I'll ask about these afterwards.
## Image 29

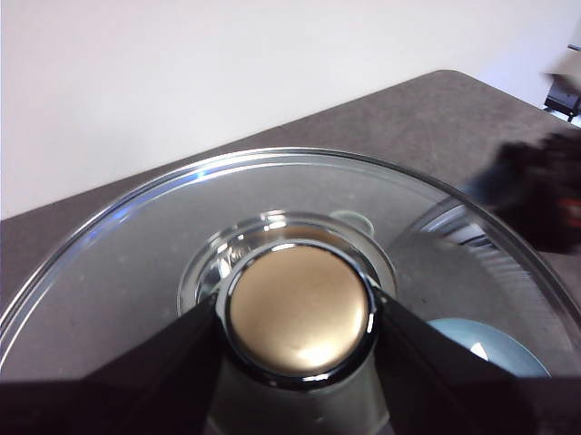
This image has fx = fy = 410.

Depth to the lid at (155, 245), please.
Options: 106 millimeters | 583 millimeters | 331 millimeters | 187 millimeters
187 millimeters
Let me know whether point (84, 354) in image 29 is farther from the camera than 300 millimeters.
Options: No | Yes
No
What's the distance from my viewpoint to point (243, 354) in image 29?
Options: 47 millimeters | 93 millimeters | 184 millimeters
93 millimeters
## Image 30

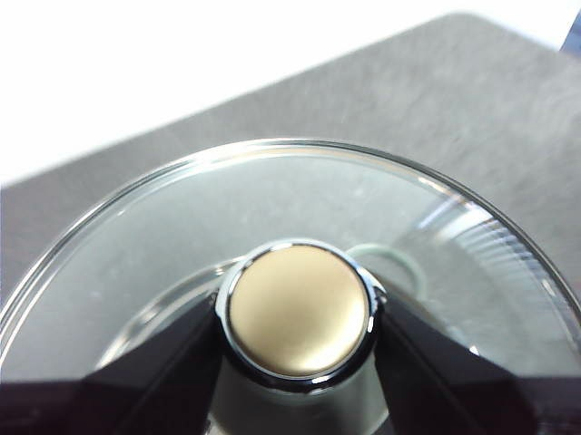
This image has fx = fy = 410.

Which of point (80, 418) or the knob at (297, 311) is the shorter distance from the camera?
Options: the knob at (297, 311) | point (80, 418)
point (80, 418)
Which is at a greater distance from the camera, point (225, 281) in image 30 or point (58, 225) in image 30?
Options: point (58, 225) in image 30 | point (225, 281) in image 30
point (58, 225) in image 30
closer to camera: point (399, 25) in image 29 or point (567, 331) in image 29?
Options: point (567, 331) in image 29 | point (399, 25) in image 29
point (567, 331) in image 29
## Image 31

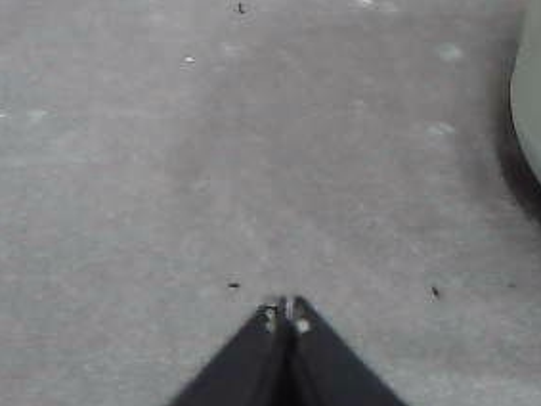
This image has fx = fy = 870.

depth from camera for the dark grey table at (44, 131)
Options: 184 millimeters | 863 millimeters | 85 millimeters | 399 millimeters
399 millimeters
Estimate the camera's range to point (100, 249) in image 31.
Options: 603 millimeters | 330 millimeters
330 millimeters
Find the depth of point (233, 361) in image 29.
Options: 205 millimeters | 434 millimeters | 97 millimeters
97 millimeters
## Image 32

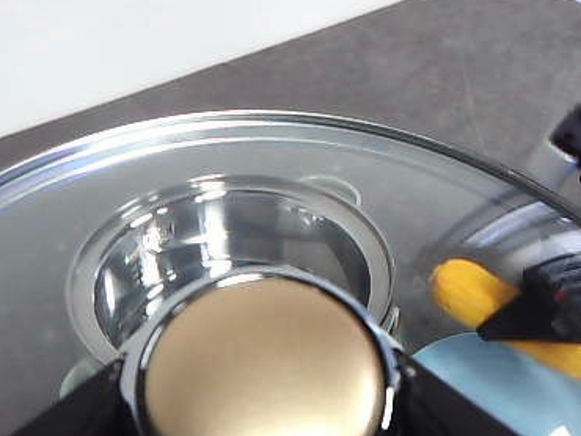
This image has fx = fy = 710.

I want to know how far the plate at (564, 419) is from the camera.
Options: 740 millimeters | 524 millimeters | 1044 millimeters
524 millimeters
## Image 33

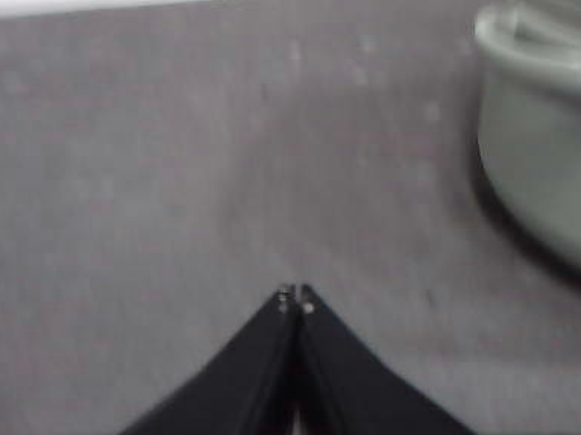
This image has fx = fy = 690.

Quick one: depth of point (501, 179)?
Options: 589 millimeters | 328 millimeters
328 millimeters
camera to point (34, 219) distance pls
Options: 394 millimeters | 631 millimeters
394 millimeters
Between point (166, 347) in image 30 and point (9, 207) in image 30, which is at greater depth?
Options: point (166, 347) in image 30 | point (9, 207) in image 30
point (9, 207) in image 30
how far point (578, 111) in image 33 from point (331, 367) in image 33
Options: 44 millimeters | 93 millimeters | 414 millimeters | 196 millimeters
196 millimeters
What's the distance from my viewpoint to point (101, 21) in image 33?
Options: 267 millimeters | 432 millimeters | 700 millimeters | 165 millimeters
700 millimeters
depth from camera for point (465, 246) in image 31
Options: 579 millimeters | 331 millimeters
331 millimeters
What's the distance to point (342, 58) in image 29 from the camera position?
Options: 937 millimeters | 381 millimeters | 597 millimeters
937 millimeters
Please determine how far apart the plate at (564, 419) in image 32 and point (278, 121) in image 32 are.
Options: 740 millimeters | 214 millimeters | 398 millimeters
398 millimeters
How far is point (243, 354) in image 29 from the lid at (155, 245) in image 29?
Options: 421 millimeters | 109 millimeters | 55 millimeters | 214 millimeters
109 millimeters
